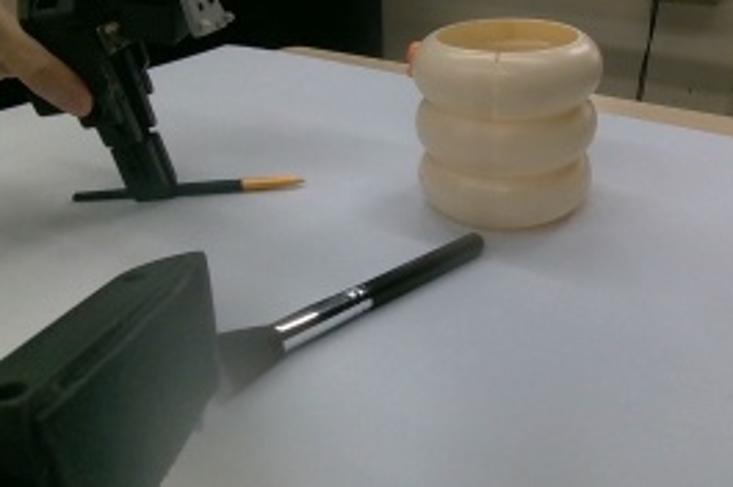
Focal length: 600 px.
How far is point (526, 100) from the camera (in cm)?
29.3
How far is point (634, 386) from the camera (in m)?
0.235
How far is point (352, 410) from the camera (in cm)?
22.8
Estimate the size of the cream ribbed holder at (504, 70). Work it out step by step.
Real span ≈ 9.8 cm
Edges: (416, 124), (596, 124)
Span in pixels = 596 - 416 = 180 px
